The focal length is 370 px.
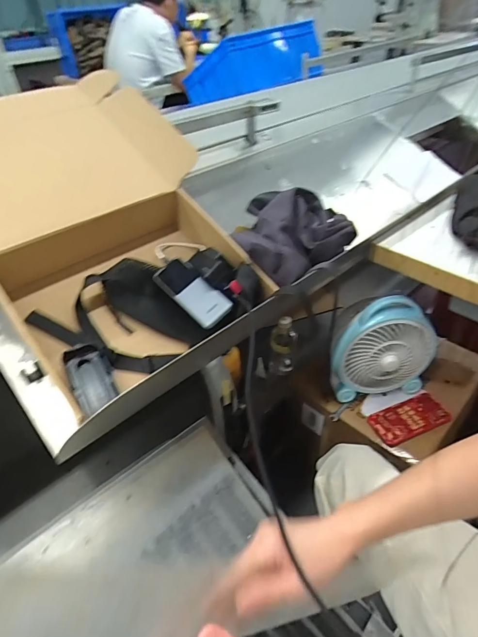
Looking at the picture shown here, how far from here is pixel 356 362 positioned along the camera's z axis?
0.77 m

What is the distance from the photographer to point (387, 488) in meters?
0.37

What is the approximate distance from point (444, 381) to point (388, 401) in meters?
0.16

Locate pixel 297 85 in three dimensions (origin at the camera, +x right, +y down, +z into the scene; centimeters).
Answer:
(24.8, -99.0, 157.2)

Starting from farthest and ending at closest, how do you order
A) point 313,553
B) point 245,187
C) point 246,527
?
1. point 245,187
2. point 246,527
3. point 313,553

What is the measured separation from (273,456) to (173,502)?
466 mm

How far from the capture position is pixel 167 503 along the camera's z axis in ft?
1.88

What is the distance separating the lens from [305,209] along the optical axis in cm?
70.1

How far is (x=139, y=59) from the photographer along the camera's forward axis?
7.540ft

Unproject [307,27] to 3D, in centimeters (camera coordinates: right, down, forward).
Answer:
(35.9, -152.1, 193.5)

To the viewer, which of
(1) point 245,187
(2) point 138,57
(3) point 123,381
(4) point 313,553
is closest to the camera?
(4) point 313,553

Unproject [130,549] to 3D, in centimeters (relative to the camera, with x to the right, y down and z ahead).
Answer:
(-15.7, 33.2, 53.2)

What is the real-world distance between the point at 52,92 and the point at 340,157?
0.75m

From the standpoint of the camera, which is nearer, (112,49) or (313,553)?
(313,553)

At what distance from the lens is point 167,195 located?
0.63m

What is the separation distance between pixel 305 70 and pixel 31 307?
1739mm

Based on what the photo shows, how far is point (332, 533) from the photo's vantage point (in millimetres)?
355

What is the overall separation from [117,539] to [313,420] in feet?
1.70

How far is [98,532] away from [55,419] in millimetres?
188

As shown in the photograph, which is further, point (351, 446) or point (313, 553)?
point (351, 446)

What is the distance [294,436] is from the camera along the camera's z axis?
0.99m

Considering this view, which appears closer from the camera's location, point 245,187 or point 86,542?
point 86,542

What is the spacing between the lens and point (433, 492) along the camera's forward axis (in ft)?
1.15
